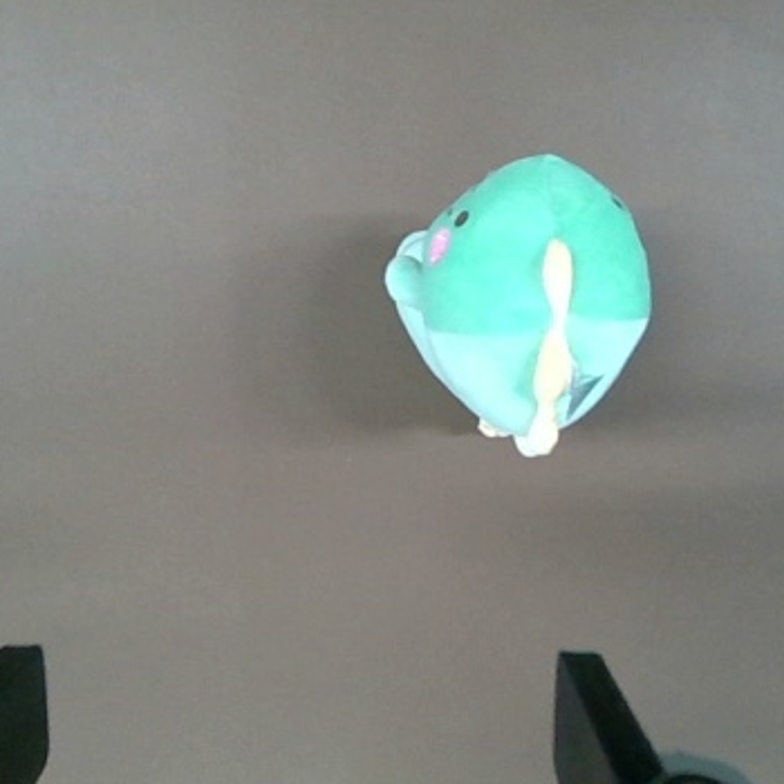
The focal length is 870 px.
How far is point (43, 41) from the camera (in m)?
0.521
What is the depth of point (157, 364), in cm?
54.9
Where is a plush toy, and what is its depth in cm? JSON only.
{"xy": [523, 292], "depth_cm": 36.0}
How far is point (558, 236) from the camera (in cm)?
36.0
